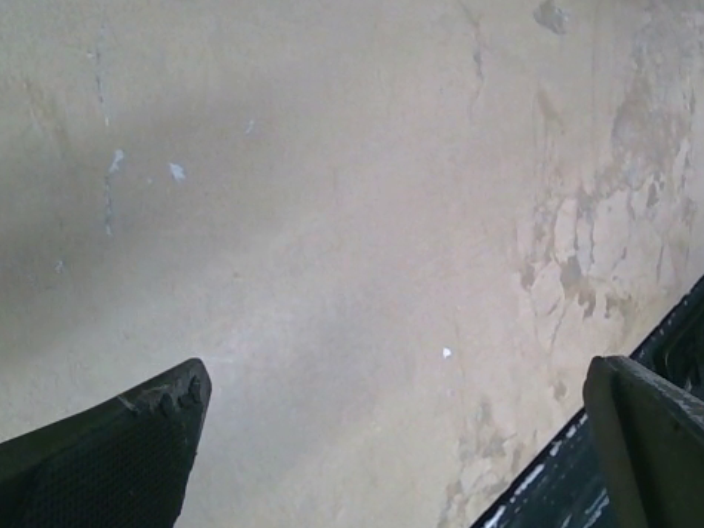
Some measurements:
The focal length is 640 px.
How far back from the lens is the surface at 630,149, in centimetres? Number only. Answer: 45.4
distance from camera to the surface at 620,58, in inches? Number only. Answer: 17.5
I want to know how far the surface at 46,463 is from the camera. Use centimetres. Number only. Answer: 9.4
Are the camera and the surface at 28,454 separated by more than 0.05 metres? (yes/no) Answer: Yes.
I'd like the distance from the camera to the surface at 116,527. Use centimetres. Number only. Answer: 11.2
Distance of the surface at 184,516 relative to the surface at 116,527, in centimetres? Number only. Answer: 15.1
